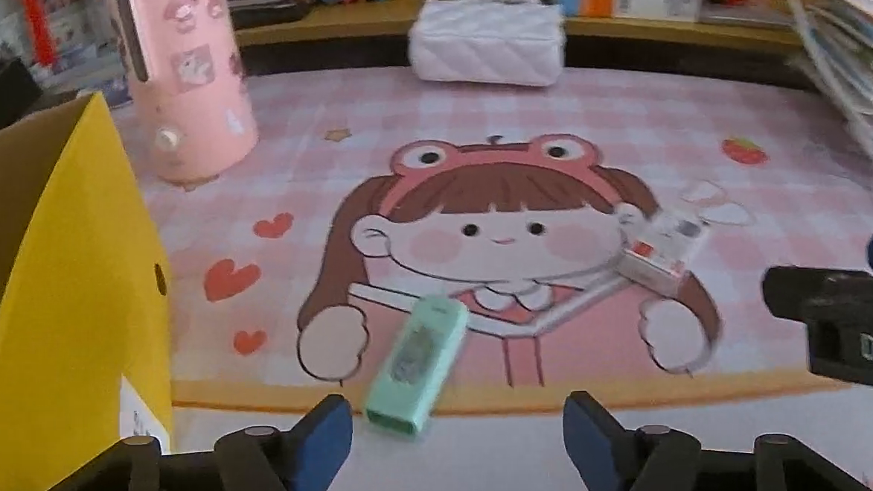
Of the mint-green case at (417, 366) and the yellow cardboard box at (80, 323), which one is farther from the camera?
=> the mint-green case
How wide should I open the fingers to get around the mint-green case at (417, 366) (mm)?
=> about 25mm
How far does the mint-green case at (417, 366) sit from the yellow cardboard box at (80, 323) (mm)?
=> about 128mm
